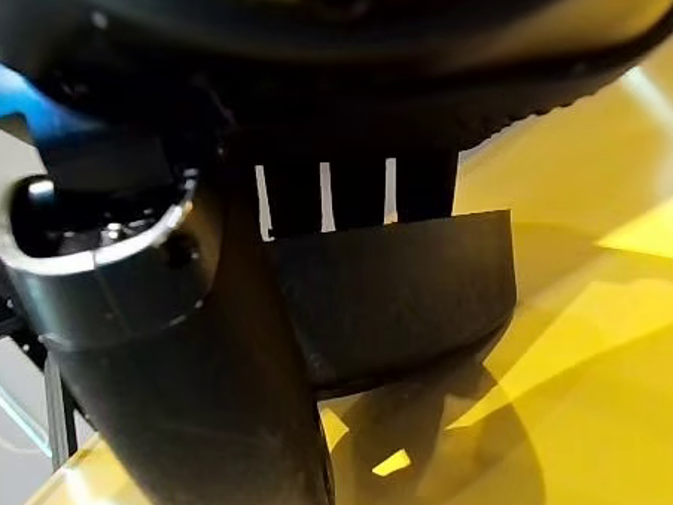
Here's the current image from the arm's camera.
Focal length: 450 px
### What distance is the surface at <621, 297> from the camera at? Give it in cm.
11.0 cm

### What's the distance from my viewpoint to the surface at <54, 230>? Give it in cm.
5.4 cm

### what is distance of the surface at <609, 414> to the camera
Give it in cm.
8.4 cm

### Please report the distance between the lens and the surface at <218, 131>. Give it in cm.
6.1 cm

### Need to know the nearer one: the surface at <661, 175> or the surface at <487, 295>.
the surface at <487, 295>

### What distance separates the surface at <654, 367> from the camera? Give it in cm.
8.7 cm

### Any idea how far the surface at <487, 295> is from the surface at <621, 297>? Give it in cm.
3.8 cm

